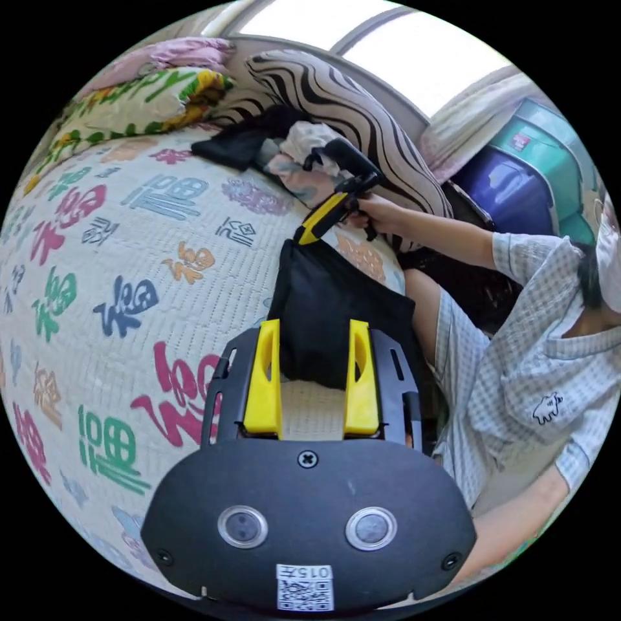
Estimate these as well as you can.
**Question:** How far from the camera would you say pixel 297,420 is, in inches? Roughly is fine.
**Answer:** 9 inches.

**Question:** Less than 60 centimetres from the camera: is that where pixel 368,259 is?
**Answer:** yep

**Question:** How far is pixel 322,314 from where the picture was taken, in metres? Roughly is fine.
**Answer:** Roughly 0.29 metres.

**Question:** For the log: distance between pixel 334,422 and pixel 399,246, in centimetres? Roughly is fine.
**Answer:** Best guess: 61 centimetres.

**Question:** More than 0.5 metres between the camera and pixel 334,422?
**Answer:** nope

